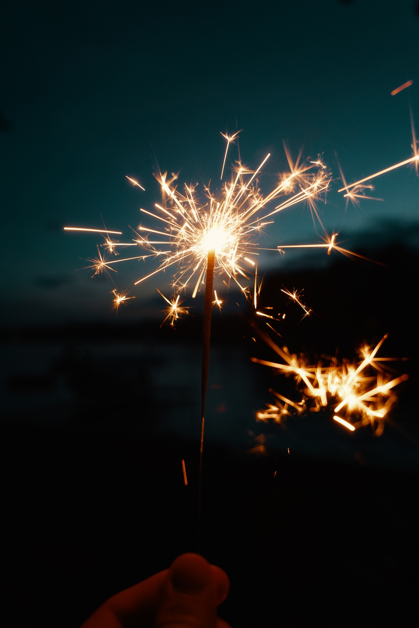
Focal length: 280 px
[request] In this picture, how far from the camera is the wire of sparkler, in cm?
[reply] Roughly 12.5 centimeters.
